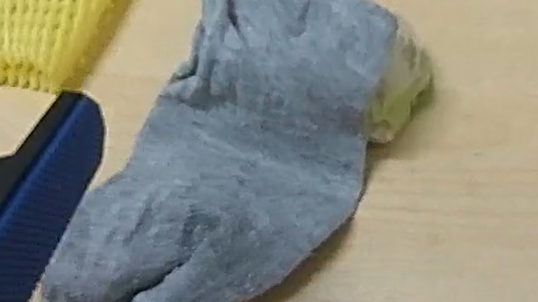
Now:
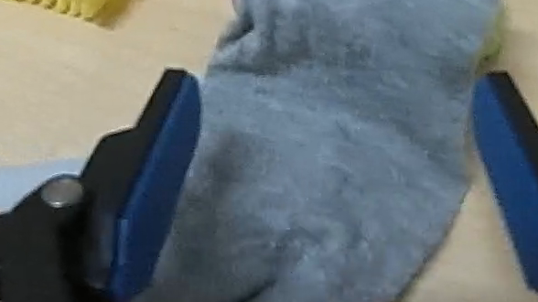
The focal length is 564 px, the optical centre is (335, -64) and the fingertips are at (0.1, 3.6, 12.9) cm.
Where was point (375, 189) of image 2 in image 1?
[270, 193]
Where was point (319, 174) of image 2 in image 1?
[223, 179]
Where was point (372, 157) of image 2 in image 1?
[274, 172]
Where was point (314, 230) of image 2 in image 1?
[210, 218]
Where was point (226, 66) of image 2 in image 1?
[171, 96]
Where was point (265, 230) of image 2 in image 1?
[176, 216]
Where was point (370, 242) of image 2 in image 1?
[258, 232]
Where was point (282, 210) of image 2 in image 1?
[187, 200]
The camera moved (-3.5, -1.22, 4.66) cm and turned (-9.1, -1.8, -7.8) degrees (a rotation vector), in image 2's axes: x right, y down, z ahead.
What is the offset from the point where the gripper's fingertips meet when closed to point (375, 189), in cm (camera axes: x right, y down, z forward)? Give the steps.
Match in image 1: (270, 193)
Lens distortion: too large to triangulate
Depth by eye ≈ 12.3 cm
Right of the camera ≈ 0.9 cm
Down from the camera ≈ 6.0 cm
Offset = (right, down, depth) - fingertips = (0.9, 6.0, 12.3) - (0.1, 3.6, 12.9) = (0.8, 2.4, -0.6) cm
Between the fingers? no
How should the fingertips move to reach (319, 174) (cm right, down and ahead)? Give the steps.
Match in image 1: (223, 179)
Lens distortion: too large to triangulate
Depth by eye ≈ 12.2 cm
Right of the camera ≈ -0.4 cm
Down from the camera ≈ 5.5 cm
Offset = (right, down, depth) - fingertips = (-0.4, 5.5, 12.2) - (0.1, 3.6, 12.9) = (-0.5, 1.9, -0.7) cm
Between the fingers? maybe
